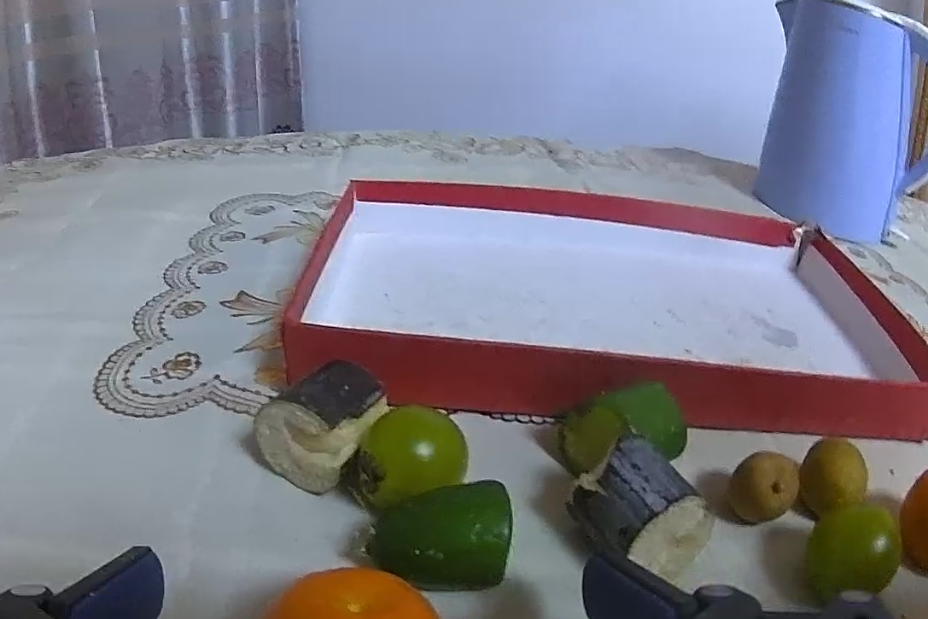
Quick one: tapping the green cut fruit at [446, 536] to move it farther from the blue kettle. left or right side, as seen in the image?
Right
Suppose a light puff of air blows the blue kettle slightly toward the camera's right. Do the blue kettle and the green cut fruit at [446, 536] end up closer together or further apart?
Further apart
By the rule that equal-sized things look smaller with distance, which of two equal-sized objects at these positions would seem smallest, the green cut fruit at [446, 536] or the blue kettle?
The blue kettle
